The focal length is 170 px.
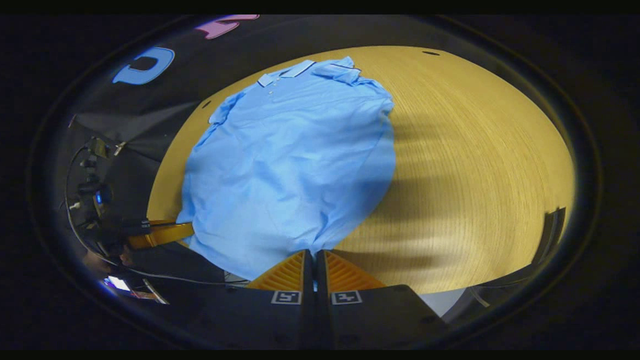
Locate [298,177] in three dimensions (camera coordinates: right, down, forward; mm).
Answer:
(-25, -3, 189)

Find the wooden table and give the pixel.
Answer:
(471, 163)

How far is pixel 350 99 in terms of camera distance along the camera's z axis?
0.233m

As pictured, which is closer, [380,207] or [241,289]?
[241,289]

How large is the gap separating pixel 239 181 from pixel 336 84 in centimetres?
26.2

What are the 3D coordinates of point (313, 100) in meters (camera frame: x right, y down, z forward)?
(-0.010, -0.162, 0.260)

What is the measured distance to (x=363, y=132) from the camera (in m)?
0.195

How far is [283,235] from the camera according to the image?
158 mm

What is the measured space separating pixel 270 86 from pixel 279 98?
9.7cm

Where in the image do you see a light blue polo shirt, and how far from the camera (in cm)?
(290, 163), 20.2 cm

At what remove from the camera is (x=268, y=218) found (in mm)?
175

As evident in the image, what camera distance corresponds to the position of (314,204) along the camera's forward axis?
0.557 feet

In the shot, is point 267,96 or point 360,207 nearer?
point 360,207

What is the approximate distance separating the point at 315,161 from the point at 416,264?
169 mm

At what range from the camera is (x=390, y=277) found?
117 millimetres

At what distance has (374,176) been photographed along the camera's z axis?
0.546ft

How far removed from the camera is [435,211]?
0.427 ft

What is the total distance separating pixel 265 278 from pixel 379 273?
103mm

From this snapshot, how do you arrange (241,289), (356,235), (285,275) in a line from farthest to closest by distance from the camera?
(356,235) > (285,275) > (241,289)
